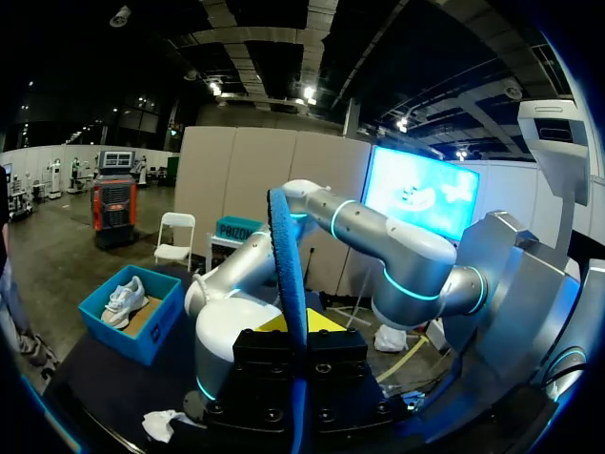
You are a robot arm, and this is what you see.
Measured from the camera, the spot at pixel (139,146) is 14.8 ft away.
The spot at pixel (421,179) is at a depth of 5.1 ft.
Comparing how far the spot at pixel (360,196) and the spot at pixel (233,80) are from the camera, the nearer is the spot at pixel (360,196).
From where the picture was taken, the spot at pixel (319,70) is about 12.6 ft away.
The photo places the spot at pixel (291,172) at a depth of 7.1 ft.
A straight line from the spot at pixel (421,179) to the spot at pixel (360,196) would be 2.3 ft long.
